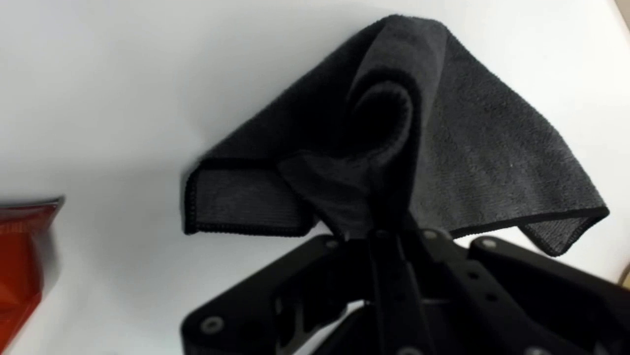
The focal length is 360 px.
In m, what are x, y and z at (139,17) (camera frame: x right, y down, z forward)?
(-0.096, -0.086, 0.194)

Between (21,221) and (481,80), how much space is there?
267 millimetres

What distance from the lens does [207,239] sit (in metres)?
0.199

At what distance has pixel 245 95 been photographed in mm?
210

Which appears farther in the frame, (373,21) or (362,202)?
(373,21)

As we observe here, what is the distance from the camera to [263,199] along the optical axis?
0.673 feet

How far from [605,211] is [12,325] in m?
0.338

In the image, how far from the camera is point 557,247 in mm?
257

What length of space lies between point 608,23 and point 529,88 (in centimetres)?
11.4

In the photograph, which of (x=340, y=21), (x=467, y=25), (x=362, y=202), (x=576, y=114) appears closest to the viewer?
(x=362, y=202)

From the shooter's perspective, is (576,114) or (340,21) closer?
(340,21)

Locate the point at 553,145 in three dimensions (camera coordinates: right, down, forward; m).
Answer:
(0.159, -0.022, 0.243)

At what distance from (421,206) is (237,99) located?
0.127 metres

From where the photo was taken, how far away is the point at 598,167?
30.2 cm

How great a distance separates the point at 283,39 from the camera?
0.717 feet

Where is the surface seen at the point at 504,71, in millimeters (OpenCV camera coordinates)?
(141, -81, 273)

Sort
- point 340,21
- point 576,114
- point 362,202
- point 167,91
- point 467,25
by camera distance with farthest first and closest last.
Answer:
1. point 576,114
2. point 467,25
3. point 340,21
4. point 167,91
5. point 362,202

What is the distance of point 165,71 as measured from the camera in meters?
0.197

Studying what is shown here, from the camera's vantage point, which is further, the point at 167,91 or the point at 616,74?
the point at 616,74

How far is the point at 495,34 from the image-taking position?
0.893 ft

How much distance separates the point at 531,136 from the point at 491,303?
196 mm

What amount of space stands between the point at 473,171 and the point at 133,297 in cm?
21.2

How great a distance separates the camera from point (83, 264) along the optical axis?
18.0cm
